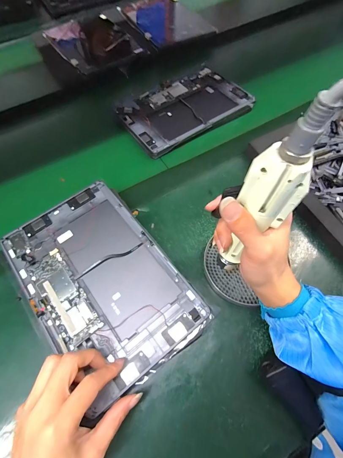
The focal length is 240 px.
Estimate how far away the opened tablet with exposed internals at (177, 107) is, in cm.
48.9
